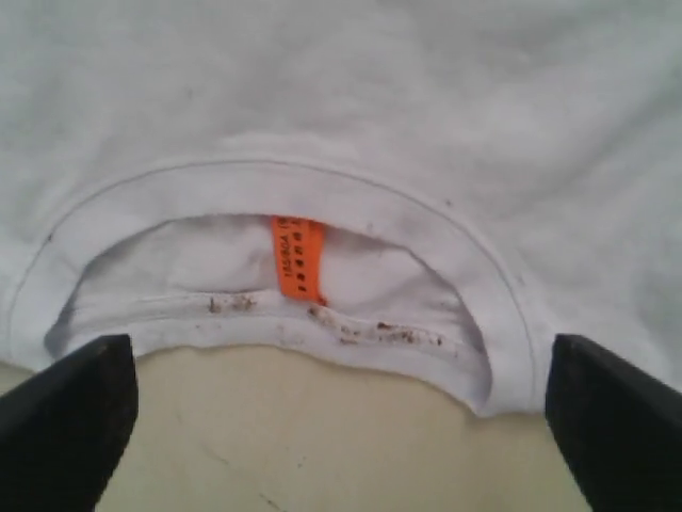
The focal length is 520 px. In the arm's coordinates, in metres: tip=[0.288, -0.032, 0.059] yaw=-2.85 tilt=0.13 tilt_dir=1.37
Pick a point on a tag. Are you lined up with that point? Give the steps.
Tag: at (299, 259)
Spot straight below the gripper: (356, 229)
Gap right in the image ≈ -0.020 m
Gap up in the image ≈ -0.011 m
Image right, in the arm's axes = (cos(yaw), sin(yaw)) = (cos(-2.85), sin(-2.85)) = (-0.958, -0.287)
Image up, in the arm's axes = (-sin(yaw), cos(yaw)) = (0.287, -0.958)
Move = gap right × image right + gap up × image up = -0.020 × (-0.958, -0.287) + (-0.011) × (0.287, -0.958) = (0.016, 0.016) m
Goal = tip + move = (0.288, -0.032) + (0.016, 0.016) = (0.304, -0.016) m
Distance to move = √(0.016² + 0.016²) = 0.023 m
Lined up (within 0.02 m)? 0.023 ≥ 0.02, so no
